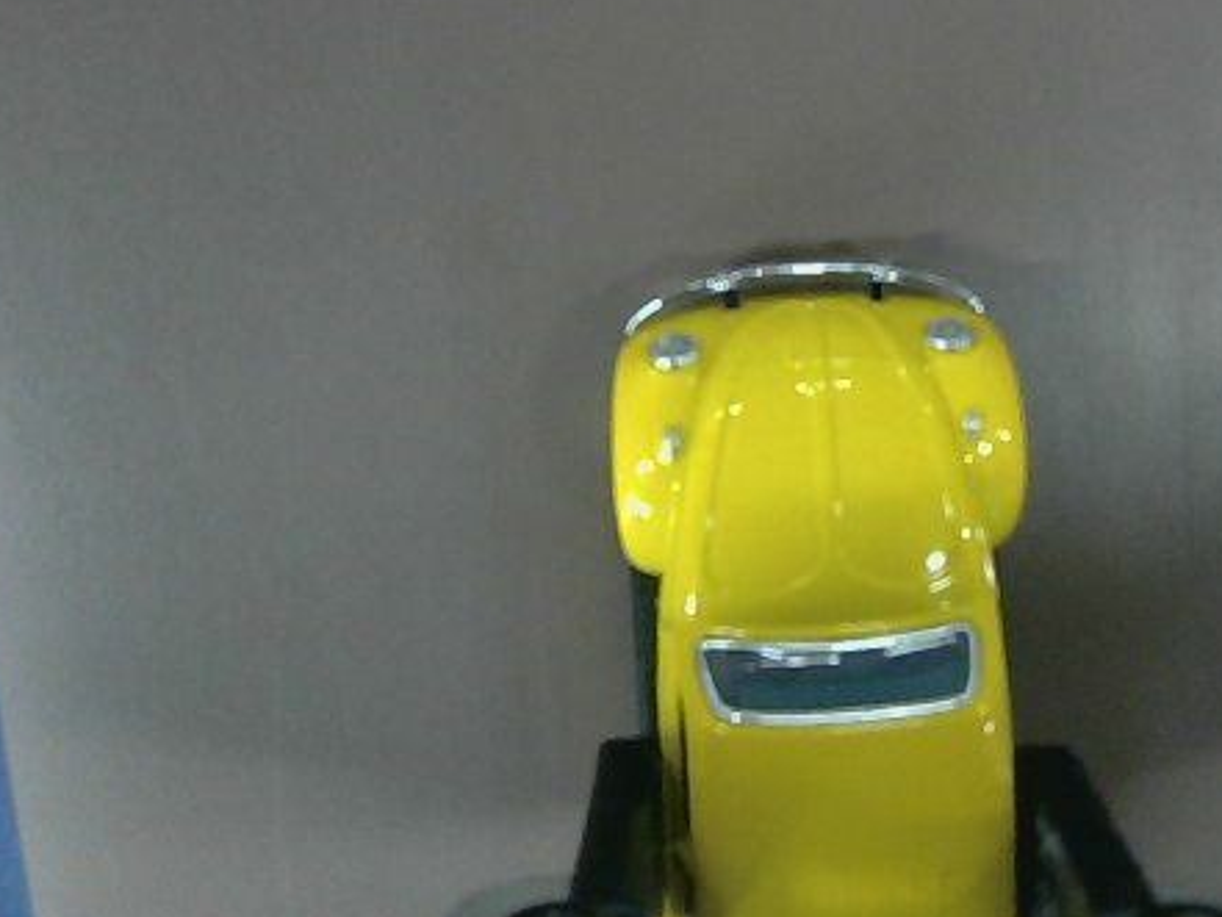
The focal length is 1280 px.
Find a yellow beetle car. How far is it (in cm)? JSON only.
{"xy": [818, 416], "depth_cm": 13.6}
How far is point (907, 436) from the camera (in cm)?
13.6
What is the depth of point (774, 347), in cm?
13.9
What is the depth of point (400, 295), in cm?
16.2
